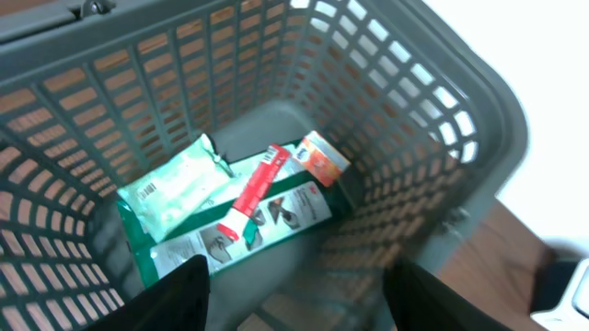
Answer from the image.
depth of pixel (348, 230) = 40.1 cm
pixel (204, 270) depth from viewpoint = 9.4 cm
measured depth of pixel (428, 137) = 35.5 cm
measured distance pixel (428, 137) to pixel (40, 158) = 39.5 cm
farther item, pixel (224, 245) vs pixel (504, 157) = pixel (224, 245)
pixel (40, 158) z-depth = 26.0 cm
